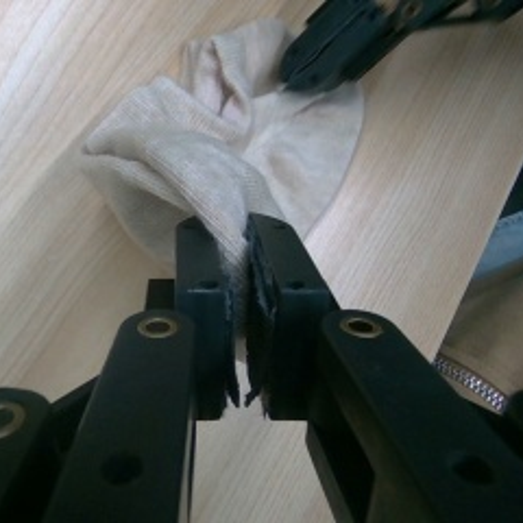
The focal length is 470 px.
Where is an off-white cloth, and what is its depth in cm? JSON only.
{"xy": [184, 164], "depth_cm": 12.0}
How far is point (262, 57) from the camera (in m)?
0.19
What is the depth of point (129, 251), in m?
0.17
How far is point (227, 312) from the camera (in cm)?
8.7
